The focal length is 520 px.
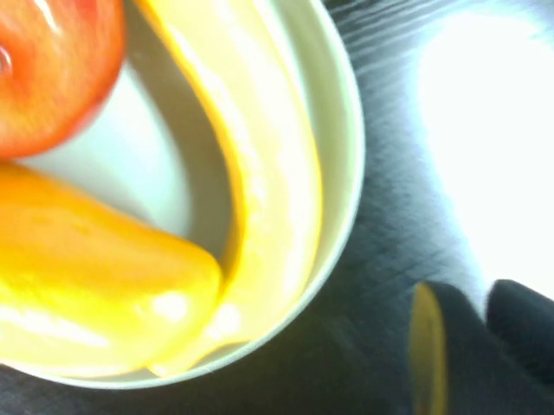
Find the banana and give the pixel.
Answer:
(260, 173)

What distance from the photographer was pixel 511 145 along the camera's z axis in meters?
0.211

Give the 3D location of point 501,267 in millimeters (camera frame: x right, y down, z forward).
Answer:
(96, 22, 222)

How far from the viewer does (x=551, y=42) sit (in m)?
0.203

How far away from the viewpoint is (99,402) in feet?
0.732

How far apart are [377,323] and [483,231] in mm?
59

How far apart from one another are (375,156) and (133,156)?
0.309 feet

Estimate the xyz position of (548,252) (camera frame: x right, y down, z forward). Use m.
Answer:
(0.115, 0.016, 0.221)

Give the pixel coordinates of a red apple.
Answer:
(52, 69)

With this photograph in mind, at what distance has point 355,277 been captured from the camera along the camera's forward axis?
22.0 cm

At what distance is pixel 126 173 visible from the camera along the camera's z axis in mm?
198

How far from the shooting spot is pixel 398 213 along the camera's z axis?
0.216 metres

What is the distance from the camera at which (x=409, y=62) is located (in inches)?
7.93

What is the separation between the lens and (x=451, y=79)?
0.203 metres

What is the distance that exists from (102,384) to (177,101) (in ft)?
0.391

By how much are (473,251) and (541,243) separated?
0.094 feet
